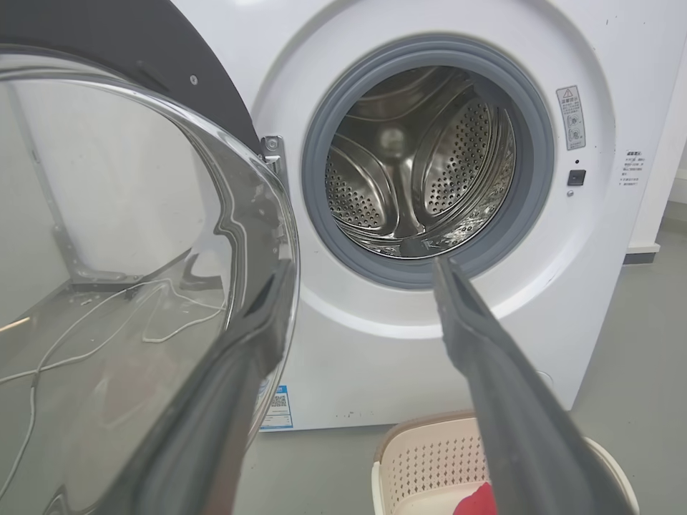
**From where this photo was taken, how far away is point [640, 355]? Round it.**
Roughly 80 cm

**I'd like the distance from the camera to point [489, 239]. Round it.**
Roughly 52 cm

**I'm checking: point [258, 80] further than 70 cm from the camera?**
No

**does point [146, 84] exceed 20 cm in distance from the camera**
Yes

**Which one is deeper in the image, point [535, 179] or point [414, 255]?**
Point [414, 255]

